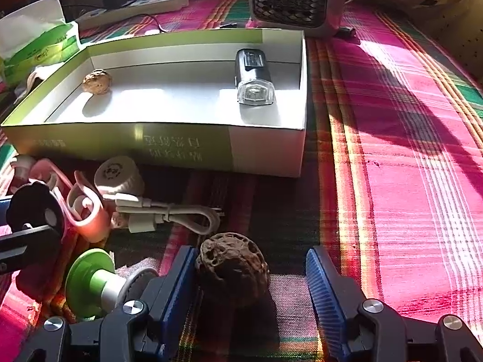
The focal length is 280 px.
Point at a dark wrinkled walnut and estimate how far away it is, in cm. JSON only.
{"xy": [232, 270], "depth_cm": 10.0}
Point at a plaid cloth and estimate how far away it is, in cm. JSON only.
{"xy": [424, 198], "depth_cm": 14.4}
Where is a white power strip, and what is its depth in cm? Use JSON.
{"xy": [169, 2], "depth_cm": 41.5}
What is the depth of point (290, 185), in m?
0.156
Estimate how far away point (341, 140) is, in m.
0.179
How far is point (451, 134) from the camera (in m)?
0.180
